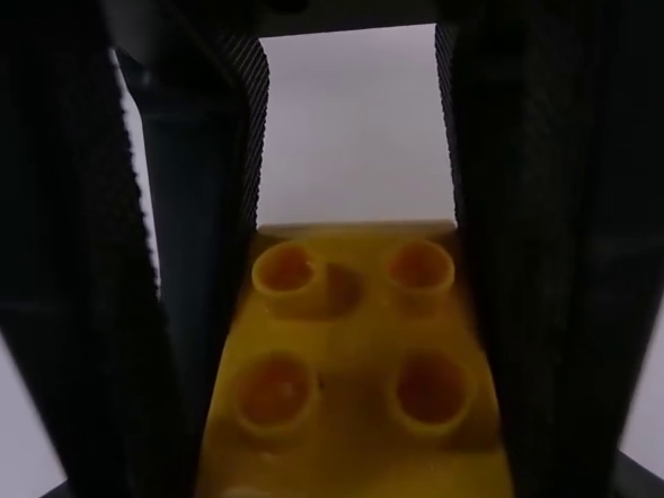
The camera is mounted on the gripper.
### Work out how far the yellow block is from the camera's viewpoint. Roughly is fine. Answer in a sentence.
Relative to the camera, the yellow block sits at a depth of 2 inches.

